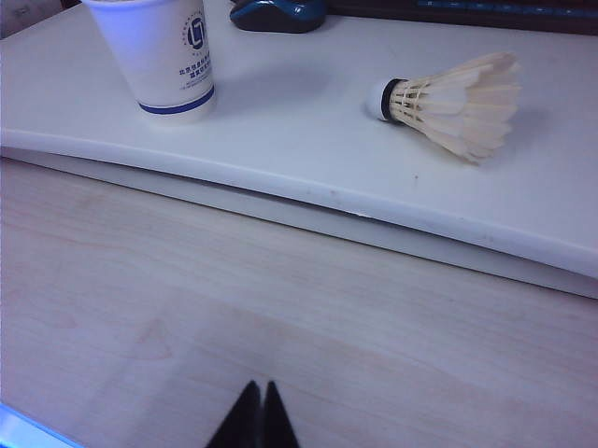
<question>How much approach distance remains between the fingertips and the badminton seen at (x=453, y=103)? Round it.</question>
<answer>roughly 0.17 metres</answer>
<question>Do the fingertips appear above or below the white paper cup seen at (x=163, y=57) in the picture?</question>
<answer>below</answer>
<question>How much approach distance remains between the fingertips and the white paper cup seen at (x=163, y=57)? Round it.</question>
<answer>roughly 0.21 metres</answer>
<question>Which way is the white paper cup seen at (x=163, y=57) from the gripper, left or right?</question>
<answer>left</answer>
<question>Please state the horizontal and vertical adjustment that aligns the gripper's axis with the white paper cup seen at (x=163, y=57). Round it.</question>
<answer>0.08 metres left, 0.03 metres up</answer>
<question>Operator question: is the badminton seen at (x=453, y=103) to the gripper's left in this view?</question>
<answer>no</answer>
